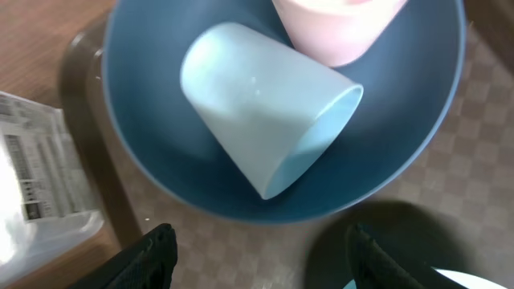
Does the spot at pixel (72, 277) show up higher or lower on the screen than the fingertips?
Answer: lower
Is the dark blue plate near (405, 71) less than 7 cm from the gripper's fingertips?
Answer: no
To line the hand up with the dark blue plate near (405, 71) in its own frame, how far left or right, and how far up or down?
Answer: 9.2 cm right, 4.2 cm up
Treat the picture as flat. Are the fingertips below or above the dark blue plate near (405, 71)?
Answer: below
